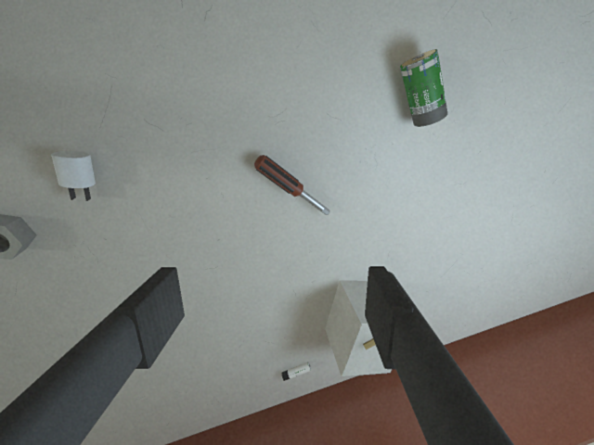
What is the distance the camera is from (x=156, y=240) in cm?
29.7

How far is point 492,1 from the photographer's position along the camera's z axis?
9.73 inches

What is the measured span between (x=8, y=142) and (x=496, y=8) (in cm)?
47.3

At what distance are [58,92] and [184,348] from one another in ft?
1.124

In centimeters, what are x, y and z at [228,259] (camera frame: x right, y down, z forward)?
(-8.7, 4.7, 32.6)

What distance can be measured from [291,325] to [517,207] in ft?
1.242

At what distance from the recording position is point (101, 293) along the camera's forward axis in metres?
0.316

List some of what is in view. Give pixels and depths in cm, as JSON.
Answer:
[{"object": "box", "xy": [352, 332], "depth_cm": 32.6}, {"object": "screwdriver", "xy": [286, 181], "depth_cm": 27.4}, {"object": "nut", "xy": [15, 235], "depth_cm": 24.8}, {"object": "battery", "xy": [424, 88], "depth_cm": 24.3}, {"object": "charger", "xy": [74, 171], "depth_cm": 22.9}]

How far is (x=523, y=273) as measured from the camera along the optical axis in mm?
447

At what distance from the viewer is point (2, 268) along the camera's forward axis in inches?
11.01

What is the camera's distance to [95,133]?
0.782 ft

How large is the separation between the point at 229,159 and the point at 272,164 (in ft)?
0.152

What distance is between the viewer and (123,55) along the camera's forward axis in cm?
21.6

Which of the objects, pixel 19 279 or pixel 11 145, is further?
pixel 19 279

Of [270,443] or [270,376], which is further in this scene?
[270,443]

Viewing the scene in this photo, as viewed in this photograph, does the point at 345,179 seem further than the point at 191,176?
Yes

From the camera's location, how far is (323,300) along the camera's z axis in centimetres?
39.0

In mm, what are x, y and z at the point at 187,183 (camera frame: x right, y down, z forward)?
(-117, -42, 274)
